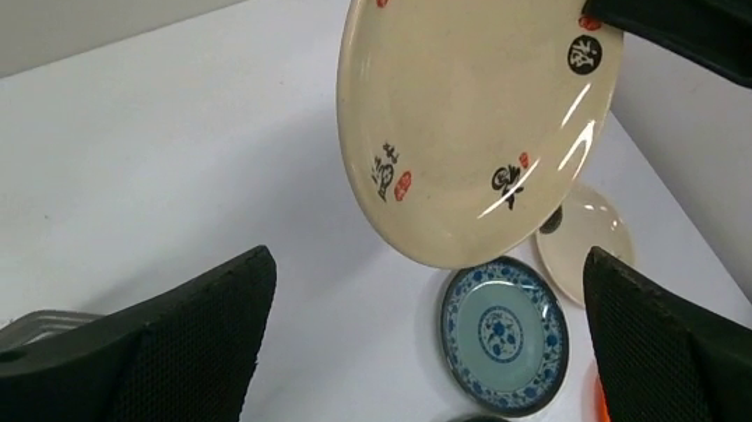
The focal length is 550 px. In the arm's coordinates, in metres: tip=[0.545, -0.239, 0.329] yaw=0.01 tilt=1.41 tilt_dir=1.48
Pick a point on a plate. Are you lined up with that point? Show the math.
Plate: at (475, 63)
Going straight down, the gripper lands at: (214, 395)
Error right in the picture ≈ 0.027 m
Error up in the picture ≈ 0.091 m
Picture right, in the arm's axes = (cos(yaw), sin(yaw)) = (cos(0.01), sin(0.01)) = (1.000, 0.010)
Picture up, in the arm's axes = (-sin(yaw), cos(yaw)) = (-0.010, 1.000)
Move = error right × picture right + error up × picture up = 0.027 × (1.000, 0.010) + 0.091 × (-0.010, 1.000) = (0.026, 0.091) m
Goal = tip + move = (0.545, -0.239) + (0.026, 0.091) = (0.571, -0.148) m
Length of the move = √(0.026² + 0.091²) = 0.095 m
Lined up (within 0.02 m)? 0.095 ≥ 0.02, so no
